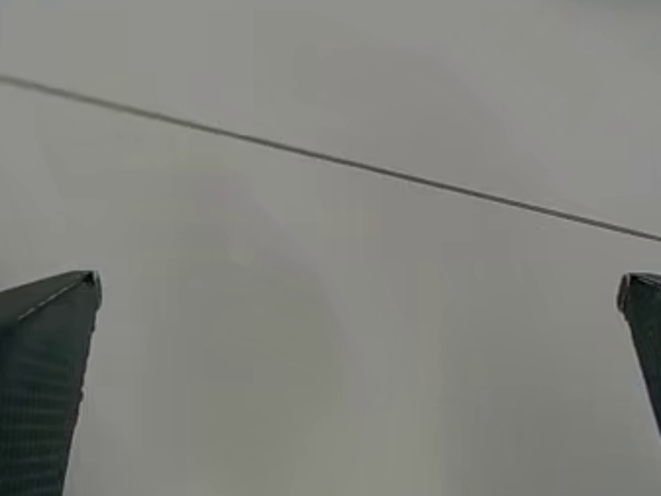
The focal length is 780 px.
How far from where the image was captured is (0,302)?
8.2 centimetres

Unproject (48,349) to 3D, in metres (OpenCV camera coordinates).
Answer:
(-0.031, 0.011, 0.083)

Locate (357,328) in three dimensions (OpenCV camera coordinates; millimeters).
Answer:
(6, 17, 169)

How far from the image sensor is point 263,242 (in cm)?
18.5

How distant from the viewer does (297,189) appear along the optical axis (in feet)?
0.644

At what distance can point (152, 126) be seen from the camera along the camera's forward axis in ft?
0.683

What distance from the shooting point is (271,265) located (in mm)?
180

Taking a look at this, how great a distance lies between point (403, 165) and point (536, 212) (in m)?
0.036

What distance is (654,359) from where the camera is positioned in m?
0.097

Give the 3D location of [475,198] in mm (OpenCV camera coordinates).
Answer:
(36, -12, 196)

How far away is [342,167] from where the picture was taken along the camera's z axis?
0.661ft

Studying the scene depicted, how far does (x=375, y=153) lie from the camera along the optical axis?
205 millimetres

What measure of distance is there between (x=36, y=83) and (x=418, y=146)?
11.0 centimetres

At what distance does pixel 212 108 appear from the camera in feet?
0.702
